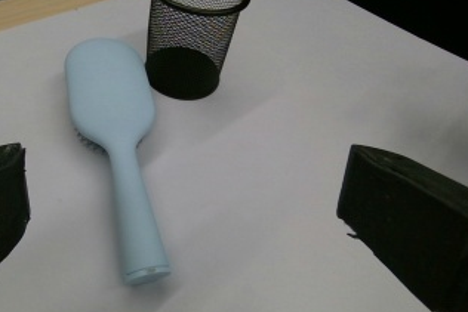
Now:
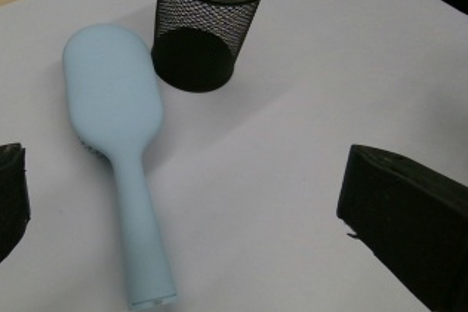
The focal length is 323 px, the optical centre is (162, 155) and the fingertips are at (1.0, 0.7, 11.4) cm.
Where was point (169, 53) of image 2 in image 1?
[160, 64]
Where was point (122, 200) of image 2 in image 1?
[118, 185]
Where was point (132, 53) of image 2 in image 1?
[127, 61]
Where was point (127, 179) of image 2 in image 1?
[123, 169]
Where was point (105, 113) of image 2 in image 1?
[103, 110]
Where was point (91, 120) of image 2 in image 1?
[90, 117]
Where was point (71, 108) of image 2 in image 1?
[72, 107]
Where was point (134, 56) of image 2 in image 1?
[129, 63]
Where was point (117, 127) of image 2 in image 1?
[114, 123]
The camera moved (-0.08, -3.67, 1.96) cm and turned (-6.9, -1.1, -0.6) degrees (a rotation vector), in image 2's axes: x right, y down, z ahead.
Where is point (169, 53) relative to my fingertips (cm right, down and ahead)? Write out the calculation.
Same point in image 1: (160, 64)
Lens distortion: small
With the camera's turn undone = (160, 64) rotated by (6.9, 1.1, 0.6) degrees = (167, 20)
Parallax in y = 20 - 53 = -33 px
Pixels from centre = 20 - 155 = -135 px
Depth = (focal length * move down - pixels from centre * move ahead) / parallax = (323 * (-3.67) - (-135) * 1.96) / (-33) = (-1185.41 - (-264.6)) / (-33) = -920.81 / (-33) = 27.9 cm
Right of the camera = (x - centre x) * depth / focal length = (169 - 162) * 27.9 / 323 = 0.6 cm
Down from the camera = (y - centre y) * depth / focal length = (53 - 155) * 27.9 / 323 = -8.8 cm
Offset = (right, down, depth) - fingertips = (0.6, -8.8, 27.9) - (1.0, 0.7, 11.4) = (-0.4, -9.5, 16.5) cm
Would the fingertips close on that exact spot? no
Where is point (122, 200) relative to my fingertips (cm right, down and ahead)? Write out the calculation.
Same point in image 1: (118, 185)
Lens distortion: small
With the camera's turn undone = (118, 185) rotated by (6.9, 1.1, 0.6) degrees = (124, 146)
Parallax in y = 146 - 200 = -54 px
Pixels from centre = 146 - 155 = -9 px
Depth = (focal length * move down - pixels from centre * move ahead) / parallax = (323 * (-3.67) - (-9) * 1.96) / (-54) = (-1185.41 - (-17.64)) / (-54) = -1167.77 / (-54) = 21.6 cm
Right of the camera = (x - centre x) * depth / focal length = (122 - 162) * 21.6 / 323 = -2.7 cm
Down from the camera = (y - centre y) * depth / focal length = (200 - 155) * 21.6 / 323 = 3.0 cm
Offset = (right, down, depth) - fingertips = (-2.7, 3.0, 21.6) - (1.0, 0.7, 11.4) = (-3.7, 2.3, 10.2) cm
Would the fingertips close on that exact spot? no
